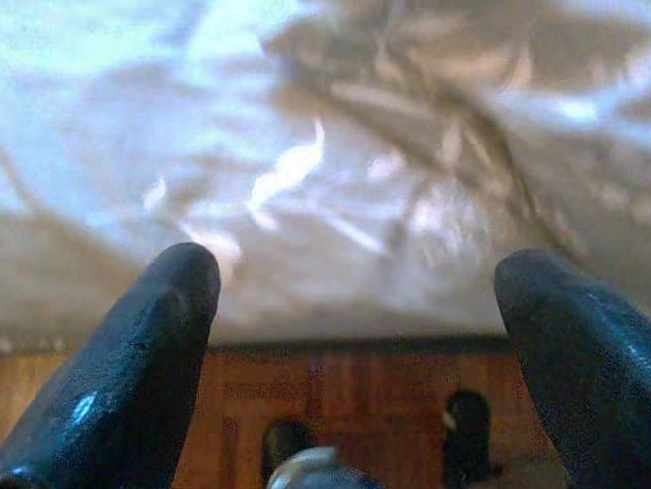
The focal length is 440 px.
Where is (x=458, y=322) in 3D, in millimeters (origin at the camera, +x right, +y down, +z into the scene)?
(88, 52, 284)

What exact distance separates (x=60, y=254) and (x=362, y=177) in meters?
0.188

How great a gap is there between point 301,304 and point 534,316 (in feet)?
0.643

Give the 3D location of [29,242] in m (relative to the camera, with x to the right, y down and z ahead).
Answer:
(-0.174, -0.001, 0.250)

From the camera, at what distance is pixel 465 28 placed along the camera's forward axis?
8.85 inches

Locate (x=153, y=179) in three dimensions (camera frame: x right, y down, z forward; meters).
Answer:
(-0.104, -0.039, 0.258)

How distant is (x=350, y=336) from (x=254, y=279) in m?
0.073

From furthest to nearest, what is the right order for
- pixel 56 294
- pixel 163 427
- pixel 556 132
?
1. pixel 56 294
2. pixel 556 132
3. pixel 163 427

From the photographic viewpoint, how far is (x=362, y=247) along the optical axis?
27.0cm

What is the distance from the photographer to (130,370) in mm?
62

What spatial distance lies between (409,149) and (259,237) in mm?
110

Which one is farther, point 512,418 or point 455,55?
point 512,418

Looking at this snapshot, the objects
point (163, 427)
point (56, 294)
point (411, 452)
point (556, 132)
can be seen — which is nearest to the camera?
point (163, 427)

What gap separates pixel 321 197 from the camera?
269mm

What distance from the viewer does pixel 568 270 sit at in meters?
0.084

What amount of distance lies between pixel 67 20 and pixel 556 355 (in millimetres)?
318

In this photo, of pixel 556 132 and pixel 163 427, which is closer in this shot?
pixel 163 427

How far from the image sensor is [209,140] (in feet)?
0.869

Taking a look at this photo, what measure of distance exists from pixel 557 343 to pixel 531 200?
0.187 m

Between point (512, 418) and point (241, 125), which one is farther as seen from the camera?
point (512, 418)

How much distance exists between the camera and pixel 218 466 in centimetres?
65.2

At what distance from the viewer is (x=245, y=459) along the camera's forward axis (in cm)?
65.2

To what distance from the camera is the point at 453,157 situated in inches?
10.59
